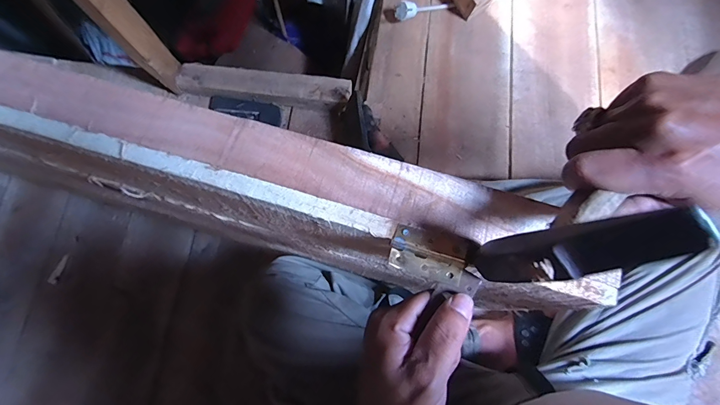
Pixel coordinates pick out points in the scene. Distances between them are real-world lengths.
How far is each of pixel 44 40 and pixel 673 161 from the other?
1.679 meters

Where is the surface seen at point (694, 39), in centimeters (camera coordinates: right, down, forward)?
(68.2, -33.3, 73.6)

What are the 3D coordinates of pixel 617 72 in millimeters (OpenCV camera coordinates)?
(524, -263, 733)

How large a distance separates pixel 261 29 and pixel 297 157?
3.709ft

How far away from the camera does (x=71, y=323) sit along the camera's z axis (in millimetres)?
639

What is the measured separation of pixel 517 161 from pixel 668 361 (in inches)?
14.98

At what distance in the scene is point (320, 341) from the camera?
0.440m

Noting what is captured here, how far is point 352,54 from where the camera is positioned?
872 mm

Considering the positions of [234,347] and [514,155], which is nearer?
[234,347]

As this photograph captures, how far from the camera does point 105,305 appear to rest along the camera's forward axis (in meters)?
0.648

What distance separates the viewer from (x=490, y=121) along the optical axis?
0.720 metres

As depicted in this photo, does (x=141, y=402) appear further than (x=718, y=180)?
Yes

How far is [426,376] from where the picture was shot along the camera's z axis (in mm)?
209

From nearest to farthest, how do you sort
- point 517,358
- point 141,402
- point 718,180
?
point 718,180 < point 517,358 < point 141,402

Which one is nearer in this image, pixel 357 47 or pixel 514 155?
pixel 514 155

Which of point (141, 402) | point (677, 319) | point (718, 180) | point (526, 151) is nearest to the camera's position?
point (718, 180)

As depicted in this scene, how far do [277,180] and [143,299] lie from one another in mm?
545

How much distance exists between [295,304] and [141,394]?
1.233 ft

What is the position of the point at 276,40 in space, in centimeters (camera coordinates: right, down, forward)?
(-28.0, -54.3, 121.4)

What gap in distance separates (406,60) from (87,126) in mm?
617

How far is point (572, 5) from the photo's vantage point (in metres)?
0.780

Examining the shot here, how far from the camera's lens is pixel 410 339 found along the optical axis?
22.7 cm

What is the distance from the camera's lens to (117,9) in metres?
0.559
